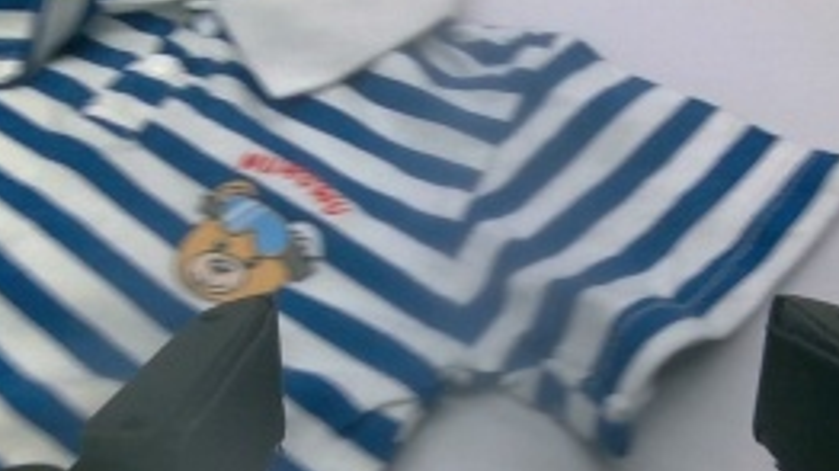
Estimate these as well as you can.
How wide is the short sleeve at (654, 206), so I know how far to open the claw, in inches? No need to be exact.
3
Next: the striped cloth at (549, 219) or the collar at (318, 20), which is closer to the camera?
striped cloth
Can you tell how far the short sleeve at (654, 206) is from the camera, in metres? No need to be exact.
0.18
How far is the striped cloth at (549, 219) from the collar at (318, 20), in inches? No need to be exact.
4
